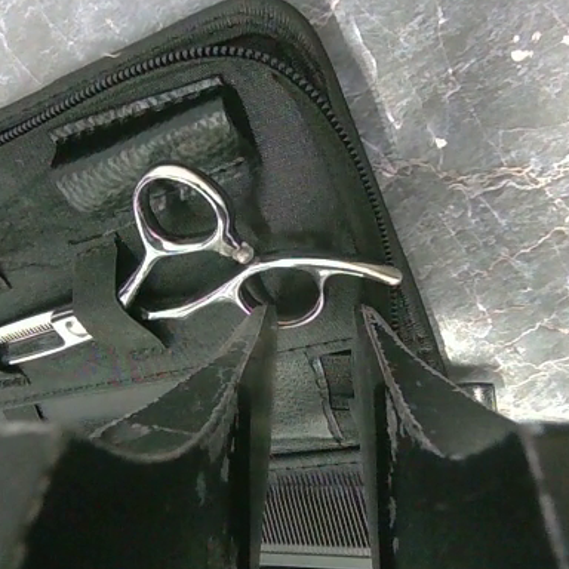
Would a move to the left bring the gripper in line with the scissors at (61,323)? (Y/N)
Y
